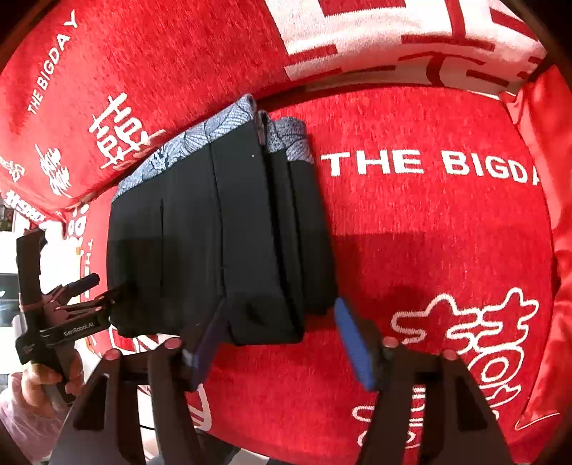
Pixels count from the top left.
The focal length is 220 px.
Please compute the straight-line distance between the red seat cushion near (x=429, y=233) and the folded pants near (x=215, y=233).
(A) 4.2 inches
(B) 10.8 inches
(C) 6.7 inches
(C)
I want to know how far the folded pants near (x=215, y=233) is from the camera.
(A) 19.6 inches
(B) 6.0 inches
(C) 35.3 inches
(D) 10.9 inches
(B)
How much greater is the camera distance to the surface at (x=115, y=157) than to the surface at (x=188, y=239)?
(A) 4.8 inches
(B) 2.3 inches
(A)
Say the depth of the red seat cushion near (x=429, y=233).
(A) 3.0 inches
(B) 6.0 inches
(B)
